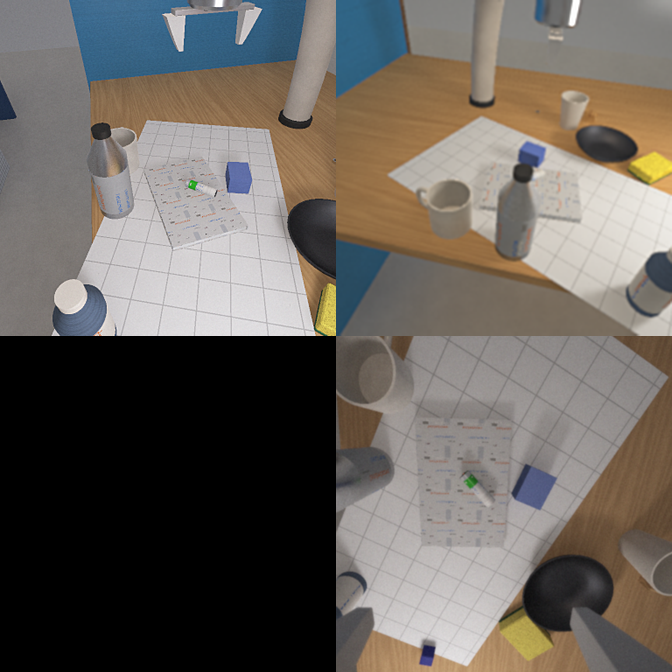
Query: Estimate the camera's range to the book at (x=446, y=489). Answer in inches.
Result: 14.0 inches.
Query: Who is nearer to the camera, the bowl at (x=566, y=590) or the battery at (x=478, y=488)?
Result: The battery.
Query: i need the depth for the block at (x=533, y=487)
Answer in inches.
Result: 13.6 inches.
